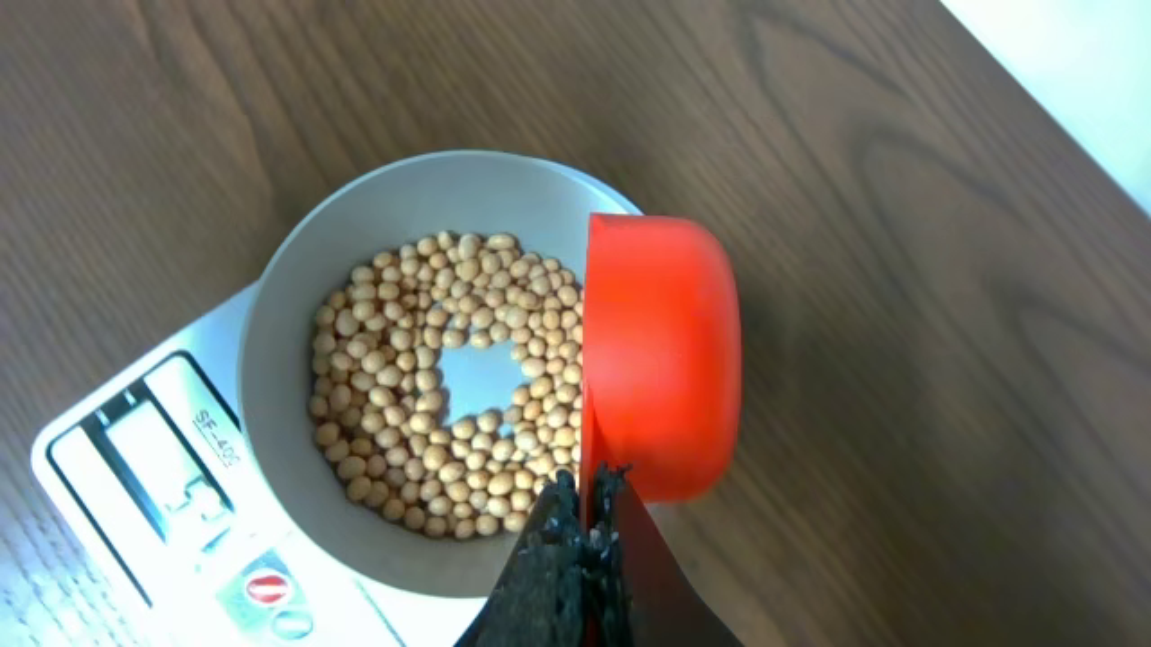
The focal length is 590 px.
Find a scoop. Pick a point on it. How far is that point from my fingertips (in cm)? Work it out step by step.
Where the fingertips would meet: at (568, 534), depth ≈ 9.5 cm
Scoop: at (660, 306), depth ≈ 10.4 cm
Forward = object depth − fingertip depth = 10.4 − 9.5 = 0.9 cm
Right of the fingertips ≈ 1.6 cm
Down from the fingertips ≈ -3.7 cm
Straight-line distance = √(forward² + right² + down²) = √(0.9² + 1.6² + (-3.7)²) = 4.1 cm
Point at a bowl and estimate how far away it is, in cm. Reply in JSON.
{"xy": [481, 191], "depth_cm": 18.0}
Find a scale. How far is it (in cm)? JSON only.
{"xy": [225, 581], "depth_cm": 19.0}
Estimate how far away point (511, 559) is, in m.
0.07
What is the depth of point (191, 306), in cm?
22.4
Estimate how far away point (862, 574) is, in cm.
24.1
